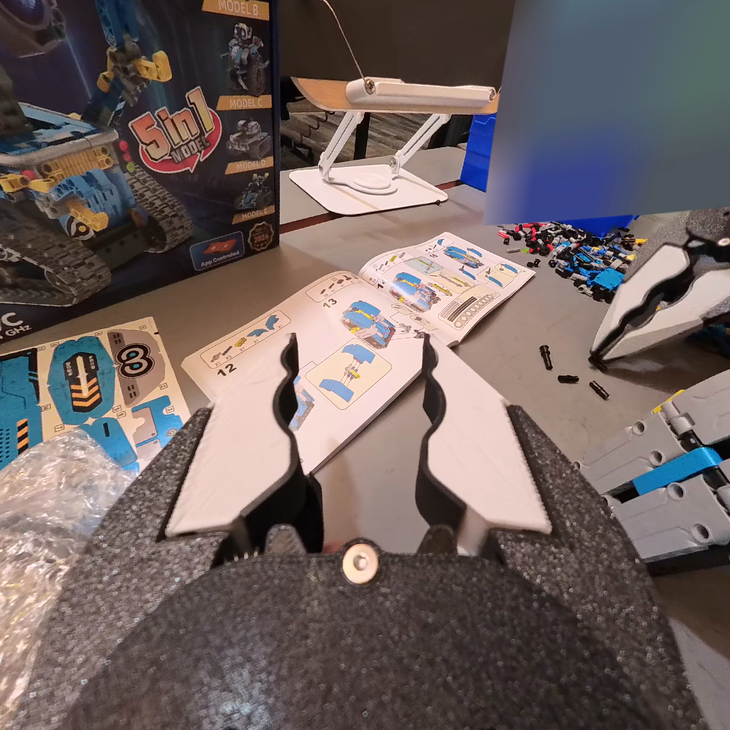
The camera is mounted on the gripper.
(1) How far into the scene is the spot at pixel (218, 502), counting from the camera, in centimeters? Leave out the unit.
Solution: 6.5
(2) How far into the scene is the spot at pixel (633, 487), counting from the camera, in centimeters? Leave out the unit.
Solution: 16.0
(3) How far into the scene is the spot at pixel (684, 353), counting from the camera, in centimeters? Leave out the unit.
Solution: 30.5
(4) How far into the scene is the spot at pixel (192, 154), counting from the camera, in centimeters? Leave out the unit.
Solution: 22.5
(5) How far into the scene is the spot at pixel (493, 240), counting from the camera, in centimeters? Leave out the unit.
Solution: 42.4
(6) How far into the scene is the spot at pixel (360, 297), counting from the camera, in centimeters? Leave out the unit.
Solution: 26.6
